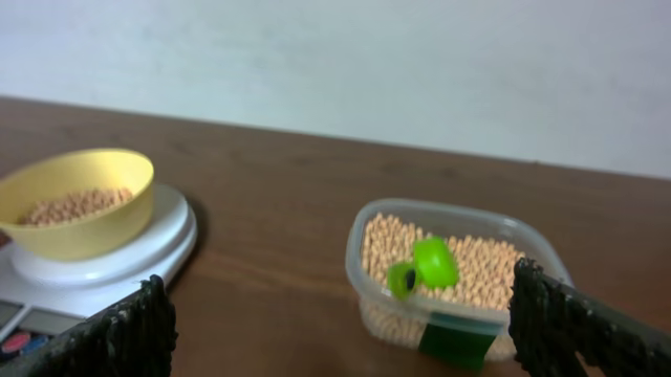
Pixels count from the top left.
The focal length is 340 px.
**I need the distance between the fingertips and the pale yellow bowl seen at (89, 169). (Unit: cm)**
33.4

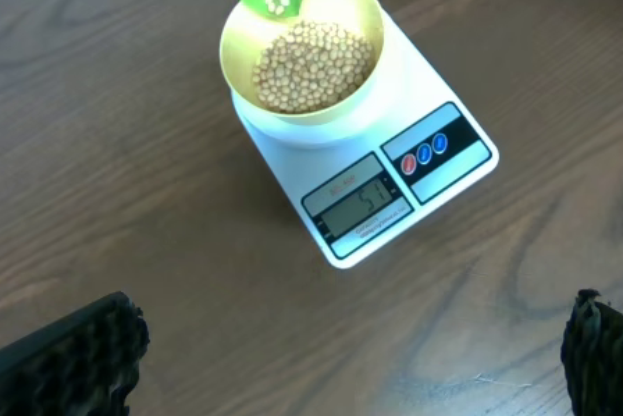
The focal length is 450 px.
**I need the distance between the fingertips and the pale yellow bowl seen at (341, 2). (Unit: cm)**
29.5

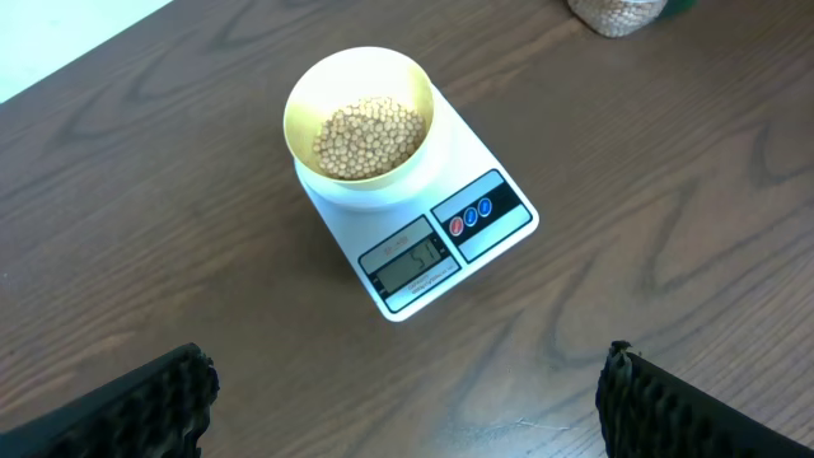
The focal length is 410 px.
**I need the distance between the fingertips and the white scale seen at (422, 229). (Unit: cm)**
24.9

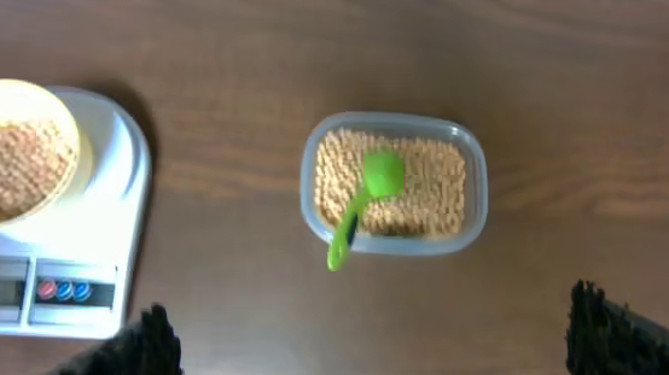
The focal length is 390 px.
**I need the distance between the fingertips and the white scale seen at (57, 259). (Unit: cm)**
36.2

